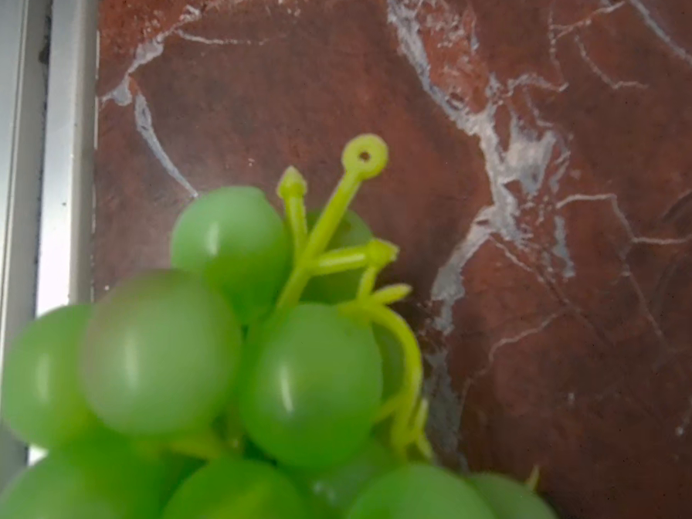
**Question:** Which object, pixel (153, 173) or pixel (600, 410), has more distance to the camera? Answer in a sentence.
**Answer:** Seen from the camera, of pixel (153, 173) and pixel (600, 410) the further one is pixel (153, 173).

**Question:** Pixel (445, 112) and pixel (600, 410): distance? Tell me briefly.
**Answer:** The distance from pixel (445, 112) to pixel (600, 410) is 6.9 cm.

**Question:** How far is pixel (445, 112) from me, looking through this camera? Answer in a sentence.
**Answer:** From the viewpoint of this photo, pixel (445, 112) is 12.7 cm away.

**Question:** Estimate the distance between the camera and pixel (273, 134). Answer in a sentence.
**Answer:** From the look of it, pixel (273, 134) is 13.1 cm from the camera.

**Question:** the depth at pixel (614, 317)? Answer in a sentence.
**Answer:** Relative to the camera, pixel (614, 317) sits at a depth of 11.3 cm.

